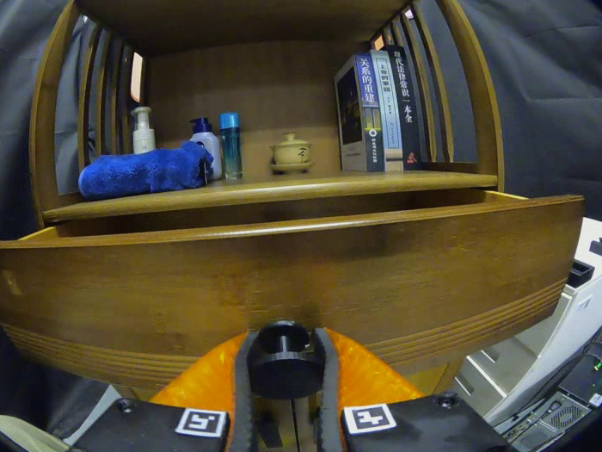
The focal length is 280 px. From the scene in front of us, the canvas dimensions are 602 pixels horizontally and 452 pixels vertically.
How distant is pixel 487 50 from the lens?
2.769ft

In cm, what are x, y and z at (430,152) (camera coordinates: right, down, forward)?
(21.8, -13.9, 42.3)

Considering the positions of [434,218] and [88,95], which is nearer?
[434,218]

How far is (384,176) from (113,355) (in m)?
0.335

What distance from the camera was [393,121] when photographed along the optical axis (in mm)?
429

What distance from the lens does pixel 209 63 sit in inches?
20.61

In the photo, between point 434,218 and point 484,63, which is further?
point 484,63

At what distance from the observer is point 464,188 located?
0.983 ft

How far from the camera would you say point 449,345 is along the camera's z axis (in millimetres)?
168

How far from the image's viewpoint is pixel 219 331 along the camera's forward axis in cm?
14.3

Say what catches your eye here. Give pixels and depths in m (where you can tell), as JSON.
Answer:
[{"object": "small beige lidded teacup", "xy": [291, 153], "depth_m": 0.517}, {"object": "round black drawer knob", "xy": [282, 364]}, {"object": "slim blue bottle", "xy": [230, 145], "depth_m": 0.507}, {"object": "folded blue towel", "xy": [146, 170], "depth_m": 0.298}, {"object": "white pump bottle", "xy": [143, 130], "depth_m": 0.458}]

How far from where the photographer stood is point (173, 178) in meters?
0.314

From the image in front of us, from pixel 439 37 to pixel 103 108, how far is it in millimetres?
1207

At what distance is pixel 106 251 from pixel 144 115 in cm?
47.1

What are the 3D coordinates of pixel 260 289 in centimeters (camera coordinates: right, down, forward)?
(-2.1, 3.7, 13.9)

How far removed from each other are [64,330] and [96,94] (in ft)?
1.365

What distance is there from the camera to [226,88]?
546 millimetres
